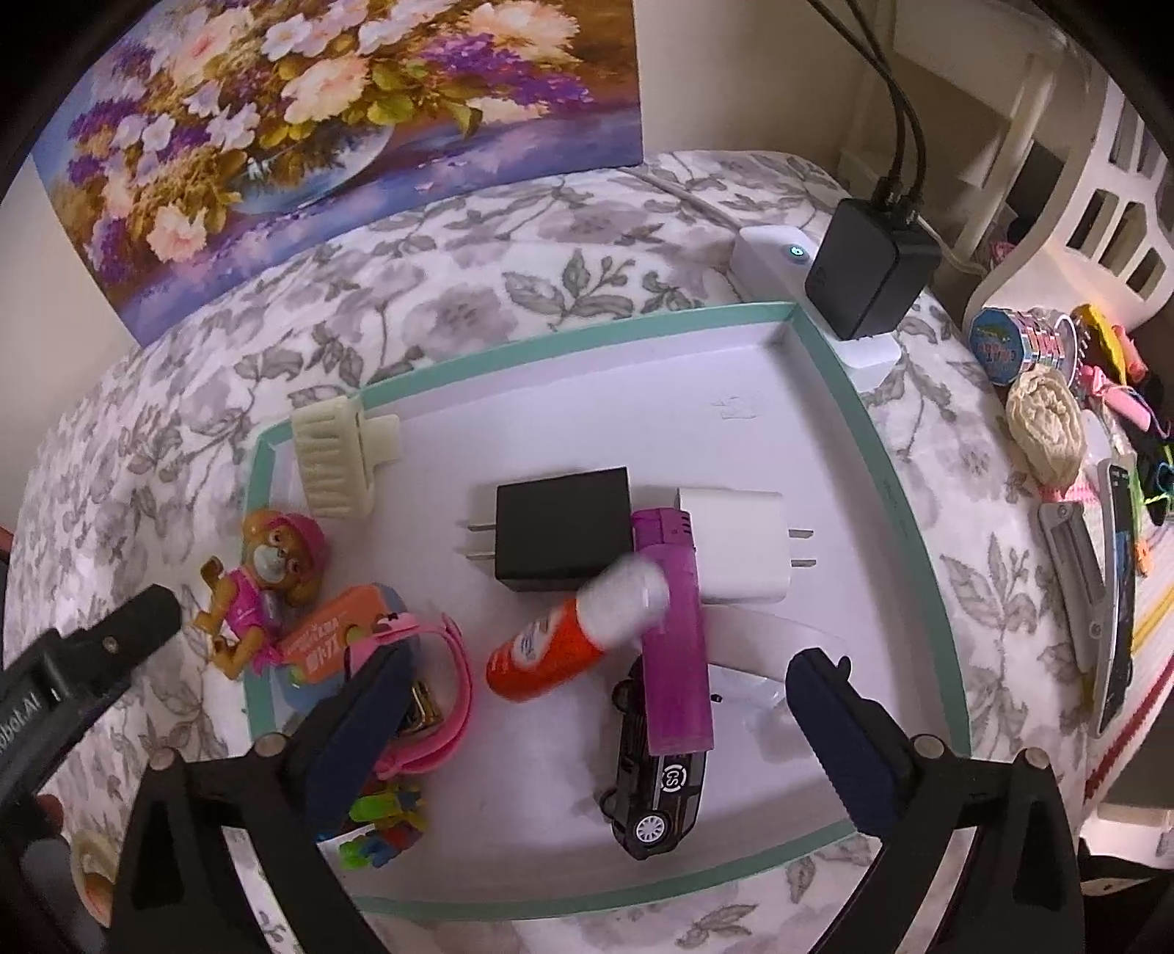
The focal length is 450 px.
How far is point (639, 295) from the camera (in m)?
0.24
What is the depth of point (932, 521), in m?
0.18
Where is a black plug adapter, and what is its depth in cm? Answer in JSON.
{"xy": [870, 269], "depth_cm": 14.7}
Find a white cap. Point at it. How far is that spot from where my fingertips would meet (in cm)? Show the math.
Where the fingertips would meet: at (598, 641), depth ≈ 12.9 cm
White cap: at (625, 601), depth ≈ 12.3 cm
Forward = object depth - fingertip depth = 12.3 - 12.9 = -0.6 cm
Right of the fingertips ≈ 0.7 cm
Down from the fingertips ≈ -1.3 cm
Distance = √(forward² + right² + down²) = √((-0.6)² + 0.7² + (-1.3)²) = 1.6 cm
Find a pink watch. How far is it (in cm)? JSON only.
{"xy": [405, 756], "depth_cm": 14.1}
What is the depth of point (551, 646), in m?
0.13
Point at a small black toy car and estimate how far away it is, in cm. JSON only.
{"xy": [654, 800], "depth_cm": 12.3}
